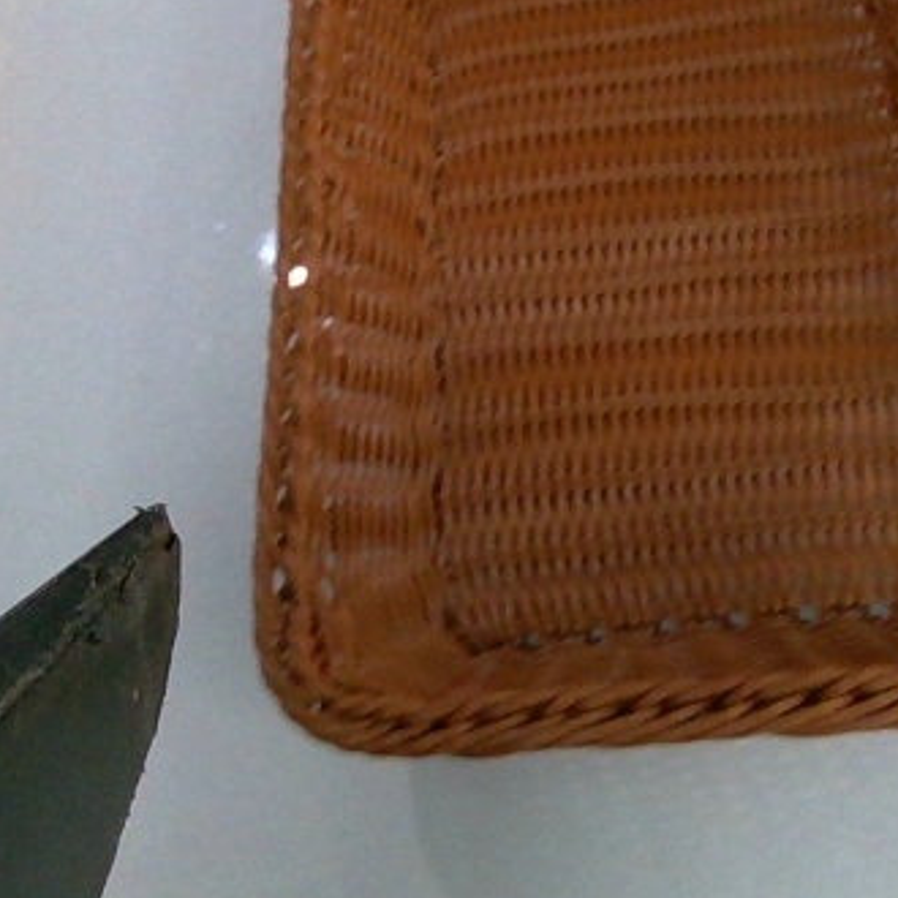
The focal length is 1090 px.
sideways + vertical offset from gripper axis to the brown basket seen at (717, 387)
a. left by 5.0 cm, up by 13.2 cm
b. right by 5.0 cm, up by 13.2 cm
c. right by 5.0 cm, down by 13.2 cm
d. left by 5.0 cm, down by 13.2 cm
c
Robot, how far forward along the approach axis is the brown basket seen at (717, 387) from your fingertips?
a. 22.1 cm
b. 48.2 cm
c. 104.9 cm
a
